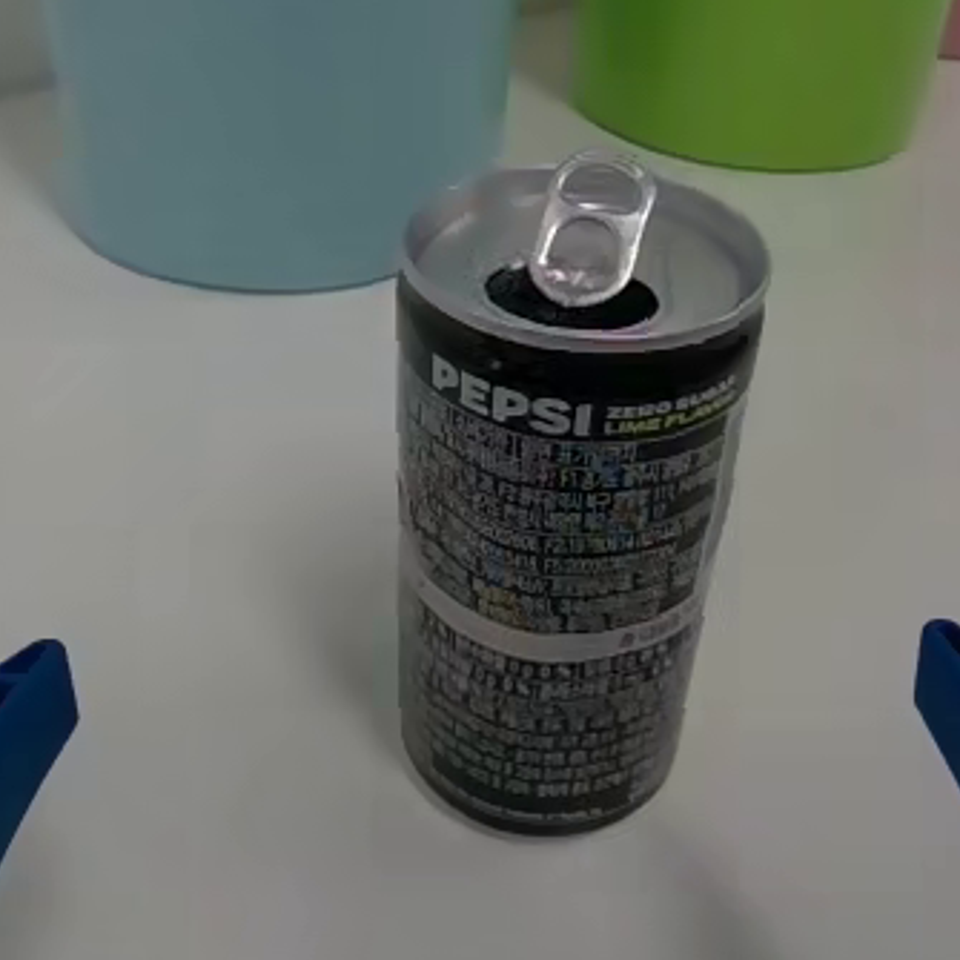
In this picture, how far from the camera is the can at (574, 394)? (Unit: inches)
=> Seen from the camera, the can at (574, 394) lies at a depth of 5.6 in.
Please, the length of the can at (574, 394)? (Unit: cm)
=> The overall length of the can at (574, 394) works out to 11.3 cm.
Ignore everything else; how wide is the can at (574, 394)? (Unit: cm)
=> Width-wise, the can at (574, 394) comes in at 4.9 cm.
